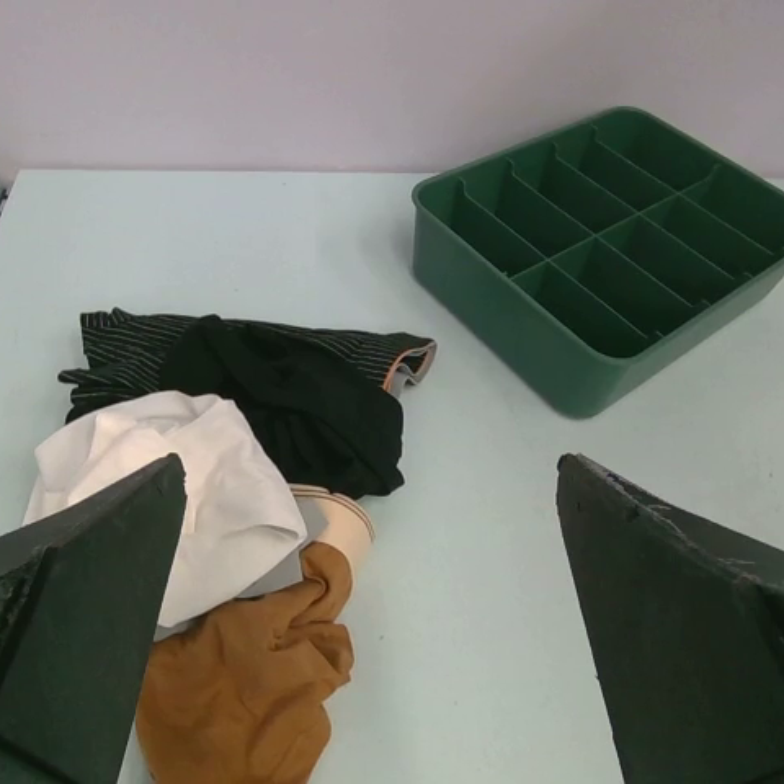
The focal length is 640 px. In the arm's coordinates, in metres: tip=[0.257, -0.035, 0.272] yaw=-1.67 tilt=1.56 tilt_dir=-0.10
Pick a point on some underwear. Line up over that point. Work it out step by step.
Underwear: at (234, 507)
Where the gripper would land: (344, 712)
Offset right in the picture ≈ -0.064 m
Offset up in the picture ≈ 0.087 m
Picture right, in the arm's axes = (cos(yaw), sin(yaw)) = (cos(-1.67), sin(-1.67)) = (-0.099, -0.995)
Picture up, in the arm's axes = (-sin(yaw), cos(yaw)) = (0.995, -0.099)
Move = offset right * picture right + offset up * picture up = -0.064 * (-0.099, -0.995) + 0.087 * (0.995, -0.099) = (0.093, 0.055) m
Goal = tip + move = (0.257, -0.035) + (0.093, 0.055) = (0.350, 0.020) m
Length of the move = sqrt(0.093^2 + 0.055^2) = 0.108 m
Lined up to begin with (within 0.02 m)? 0.108 >= 0.02, so no
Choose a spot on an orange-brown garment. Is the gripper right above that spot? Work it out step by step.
Orange-brown garment: at (249, 686)
Where the gripper would land: (344, 712)
Offset right in the picture ≈ -0.050 m
Offset up in the picture ≈ 0.004 m
Picture right, in the arm's axes = (cos(yaw), sin(yaw)) = (cos(-1.67), sin(-1.67)) = (-0.099, -0.995)
Picture up, in the arm's axes = (-sin(yaw), cos(yaw)) = (0.995, -0.099)
Move = offset right * picture right + offset up * picture up = -0.050 * (-0.099, -0.995) + 0.004 * (0.995, -0.099) = (0.009, 0.049) m
Goal = tip + move = (0.257, -0.035) + (0.009, 0.049) = (0.266, 0.014) m
Length of the move = sqrt(0.009^2 + 0.049^2) = 0.050 m
Lined up (within 0.02 m)? 0.050 >= 0.02, so no
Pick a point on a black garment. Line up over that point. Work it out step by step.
Black garment: at (306, 392)
Where the gripper would land: (344, 712)
Offset right in the picture ≈ -0.031 m
Offset up in the picture ≈ 0.179 m
Picture right, in the arm's axes = (cos(yaw), sin(yaw)) = (cos(-1.67), sin(-1.67)) = (-0.099, -0.995)
Picture up, in the arm's axes = (-sin(yaw), cos(yaw)) = (0.995, -0.099)
Move = offset right * picture right + offset up * picture up = -0.031 * (-0.099, -0.995) + 0.179 * (0.995, -0.099) = (0.181, 0.013) m
Goal = tip + move = (0.257, -0.035) + (0.181, 0.013) = (0.438, -0.022) m
Length of the move = sqrt(0.181^2 + 0.013^2) = 0.181 m
Lined up to begin with (within 0.02 m)? 0.181 >= 0.02, so no
